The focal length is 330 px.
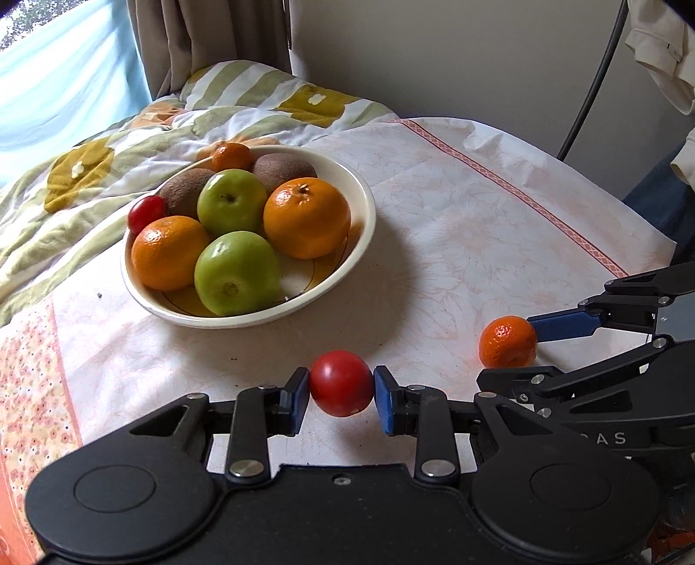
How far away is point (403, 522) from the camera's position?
45 mm

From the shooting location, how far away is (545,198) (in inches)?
11.96

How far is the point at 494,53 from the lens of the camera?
0.57 m

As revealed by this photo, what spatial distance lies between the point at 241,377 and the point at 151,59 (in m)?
1.27

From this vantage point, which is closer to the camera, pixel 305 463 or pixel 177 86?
pixel 305 463

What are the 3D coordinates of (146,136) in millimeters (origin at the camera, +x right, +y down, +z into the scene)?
(-490, -415, 625)

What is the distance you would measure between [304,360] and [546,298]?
20.0 centimetres

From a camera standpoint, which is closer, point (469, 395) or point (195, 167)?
point (469, 395)

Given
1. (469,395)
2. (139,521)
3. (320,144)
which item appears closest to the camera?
(139,521)

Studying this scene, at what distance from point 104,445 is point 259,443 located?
1.56 inches

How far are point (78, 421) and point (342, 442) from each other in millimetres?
190

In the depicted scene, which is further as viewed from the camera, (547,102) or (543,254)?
(547,102)

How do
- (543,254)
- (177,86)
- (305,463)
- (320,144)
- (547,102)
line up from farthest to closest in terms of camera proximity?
(177,86) → (547,102) → (320,144) → (543,254) → (305,463)

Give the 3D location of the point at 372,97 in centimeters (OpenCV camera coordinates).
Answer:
(10.7, -72.5, 97.9)

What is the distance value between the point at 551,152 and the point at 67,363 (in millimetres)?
986

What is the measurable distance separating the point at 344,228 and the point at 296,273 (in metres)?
0.05

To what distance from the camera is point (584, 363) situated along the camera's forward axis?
0.646 feet

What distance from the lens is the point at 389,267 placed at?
244mm

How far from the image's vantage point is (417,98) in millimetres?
852

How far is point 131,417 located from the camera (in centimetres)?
17.1

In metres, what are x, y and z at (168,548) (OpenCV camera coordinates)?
(-0.028, 0.039, 0.035)

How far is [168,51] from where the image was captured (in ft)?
2.50

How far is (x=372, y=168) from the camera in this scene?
1.052 ft
